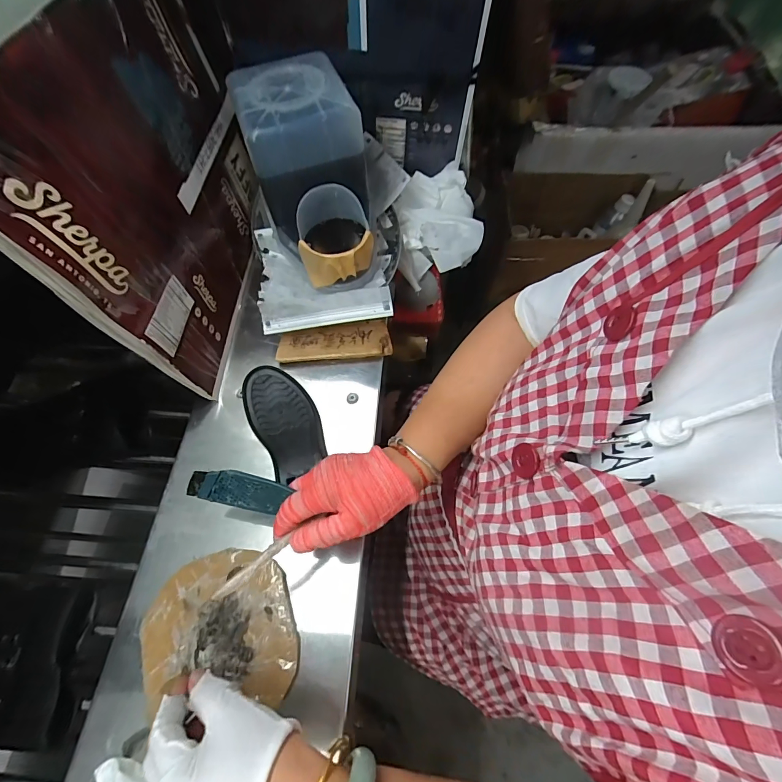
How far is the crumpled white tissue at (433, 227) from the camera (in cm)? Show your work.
Endpoints: (415, 172), (451, 270)
Real span ≈ 16.4 cm
Apparent span = sqrt((451 - 415)^2 + (270 - 172)^2) = 104 px
Focal length ≈ 380 px
Distance from the camera = focal length * real span / apparent span = 380 * 16.4 / 104 = 59.9 cm
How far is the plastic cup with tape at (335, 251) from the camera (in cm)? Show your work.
Endpoints: (329, 183), (329, 286)
Real span ≈ 12.6 cm
Apparent span = 286 - 183 = 103 px
Distance from the camera = focal length * real span / apparent span = 380 * 12.6 / 103 = 46.5 cm
